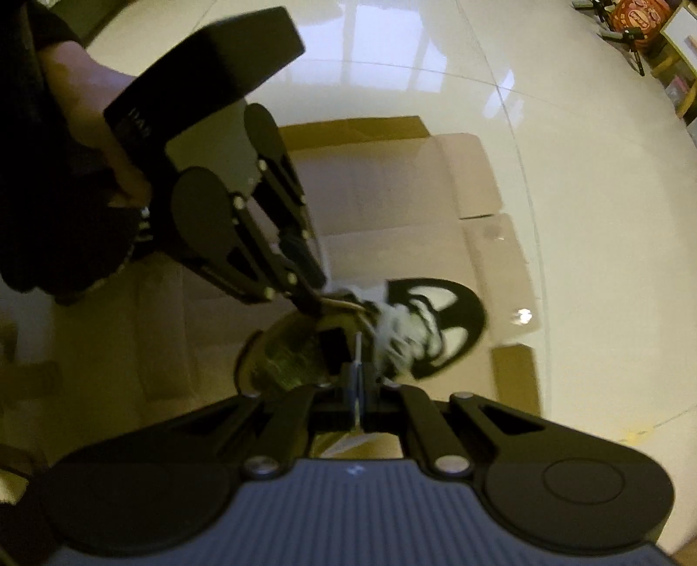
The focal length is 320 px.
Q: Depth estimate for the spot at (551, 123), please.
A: 43.7 cm
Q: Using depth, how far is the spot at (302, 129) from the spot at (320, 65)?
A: 17.7 cm
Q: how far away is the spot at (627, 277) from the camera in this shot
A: 38.2 cm
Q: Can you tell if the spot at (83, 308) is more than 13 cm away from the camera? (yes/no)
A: yes
